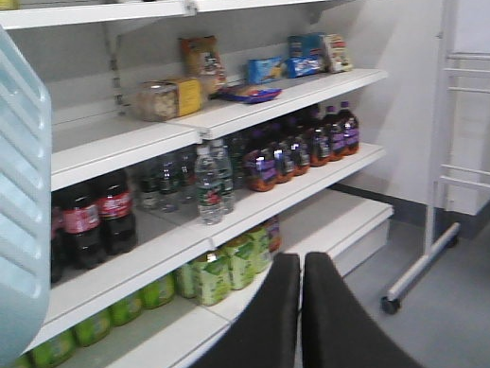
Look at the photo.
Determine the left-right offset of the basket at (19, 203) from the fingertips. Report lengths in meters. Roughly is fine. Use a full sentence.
The lateral shift required before the jaws line up with the basket at (19, 203) is 0.12 m to the left.
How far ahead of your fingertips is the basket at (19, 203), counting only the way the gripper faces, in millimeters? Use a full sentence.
To be level with the basket at (19, 203), the gripper must still advance 87 mm.
